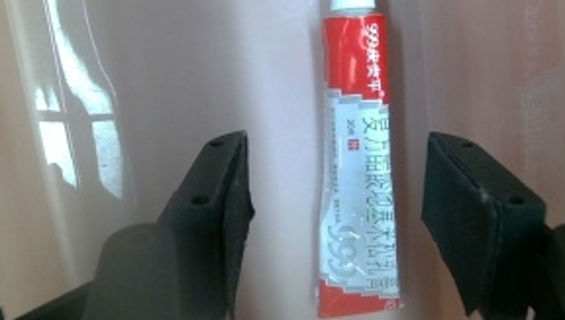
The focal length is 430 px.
Need depth of point (522, 150) from the camera.
Answer: About 170mm.
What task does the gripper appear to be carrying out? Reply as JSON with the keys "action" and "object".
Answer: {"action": "picking up or placing", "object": "ointment tube"}
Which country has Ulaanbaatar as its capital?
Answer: Mongolia
Tell me the distance between the camera and point (465, 213).
Answer: About 80mm.
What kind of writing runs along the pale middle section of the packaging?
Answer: Chinese characters
the depth at the tube seen at (359, 169)?
Answer: About 147mm.
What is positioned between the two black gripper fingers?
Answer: A red and white tube
How far away from the viewer does point (238, 81) sit?
Answer: About 154mm.
